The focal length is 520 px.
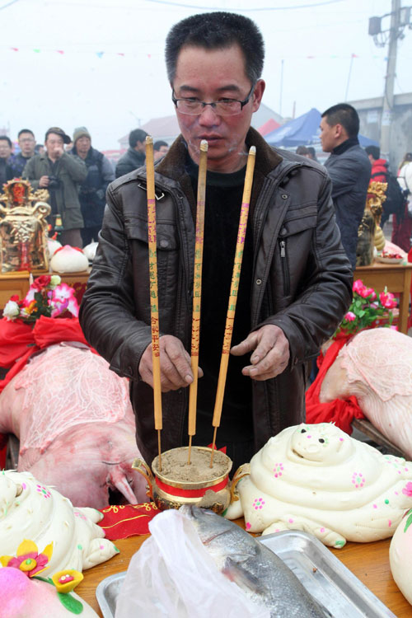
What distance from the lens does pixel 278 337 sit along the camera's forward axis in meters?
1.23

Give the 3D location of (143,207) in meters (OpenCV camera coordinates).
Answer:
(-0.18, -0.29, 1.50)

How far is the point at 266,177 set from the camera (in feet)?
5.01

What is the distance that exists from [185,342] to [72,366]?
878 mm

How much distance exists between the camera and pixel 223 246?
1.53m

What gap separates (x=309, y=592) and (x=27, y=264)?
303cm

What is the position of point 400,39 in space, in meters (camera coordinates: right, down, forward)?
(2.55, -3.54, 6.82)

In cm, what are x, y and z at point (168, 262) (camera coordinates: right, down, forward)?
(-11, -14, 152)

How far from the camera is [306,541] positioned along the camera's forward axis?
1.03m

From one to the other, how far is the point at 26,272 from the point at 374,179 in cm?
440

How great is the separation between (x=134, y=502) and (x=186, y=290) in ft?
2.41

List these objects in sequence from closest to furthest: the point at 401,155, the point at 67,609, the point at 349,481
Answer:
the point at 67,609 → the point at 349,481 → the point at 401,155

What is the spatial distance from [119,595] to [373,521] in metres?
0.56

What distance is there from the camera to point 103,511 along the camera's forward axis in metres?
1.28

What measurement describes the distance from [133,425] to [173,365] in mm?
976

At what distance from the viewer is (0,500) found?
3.08 feet

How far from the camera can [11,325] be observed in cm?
256

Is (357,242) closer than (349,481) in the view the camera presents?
No

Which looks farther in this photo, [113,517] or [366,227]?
[366,227]

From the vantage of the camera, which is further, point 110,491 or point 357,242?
point 357,242

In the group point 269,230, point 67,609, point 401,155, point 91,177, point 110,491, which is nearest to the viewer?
point 67,609

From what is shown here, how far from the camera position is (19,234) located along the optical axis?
336cm

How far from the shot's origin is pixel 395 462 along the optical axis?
119 cm
